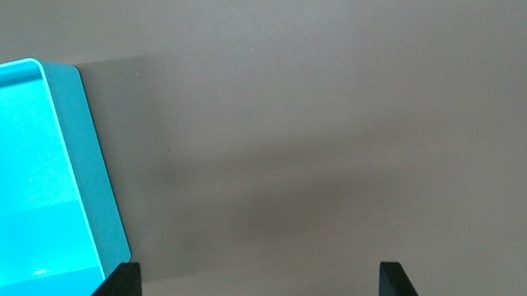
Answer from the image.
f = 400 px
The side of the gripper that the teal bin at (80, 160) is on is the left.
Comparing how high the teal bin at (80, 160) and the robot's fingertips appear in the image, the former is higher.
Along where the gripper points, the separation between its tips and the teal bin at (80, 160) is 0.345 meters.
